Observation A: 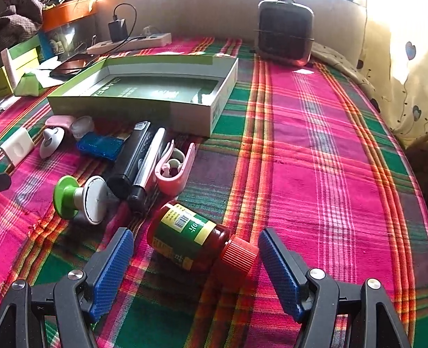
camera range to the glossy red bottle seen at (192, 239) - 0.101 meters
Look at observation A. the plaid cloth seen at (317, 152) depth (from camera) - 0.193 meters
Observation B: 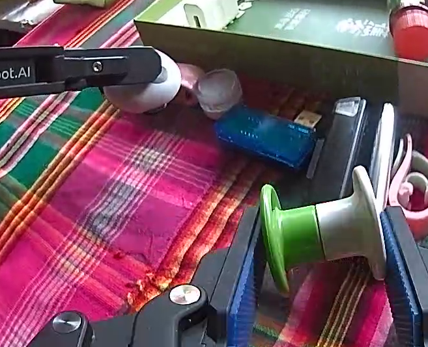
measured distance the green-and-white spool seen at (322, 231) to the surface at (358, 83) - 0.124 meters
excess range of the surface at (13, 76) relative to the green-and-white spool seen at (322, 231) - 0.023 meters
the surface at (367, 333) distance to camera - 0.137 meters
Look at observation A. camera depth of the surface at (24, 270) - 0.101 meters
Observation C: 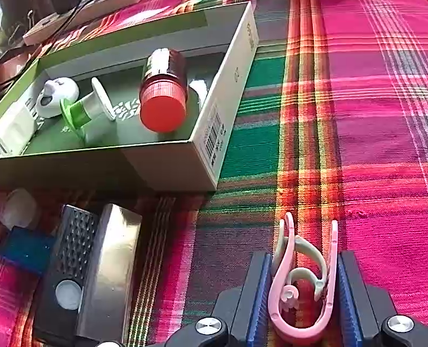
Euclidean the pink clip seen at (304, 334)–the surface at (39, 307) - 0.109 meters
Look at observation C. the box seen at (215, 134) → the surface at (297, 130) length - 0.045 meters
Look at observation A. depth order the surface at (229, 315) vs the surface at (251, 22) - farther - the surface at (251, 22)
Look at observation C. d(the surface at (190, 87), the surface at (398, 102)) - 0.138 meters
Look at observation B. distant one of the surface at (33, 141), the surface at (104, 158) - the surface at (33, 141)
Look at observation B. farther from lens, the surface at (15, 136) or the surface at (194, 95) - the surface at (15, 136)
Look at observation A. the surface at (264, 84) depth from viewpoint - 0.294 meters
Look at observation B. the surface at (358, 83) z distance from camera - 0.201 meters
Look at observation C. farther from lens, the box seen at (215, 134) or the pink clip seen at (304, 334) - the box
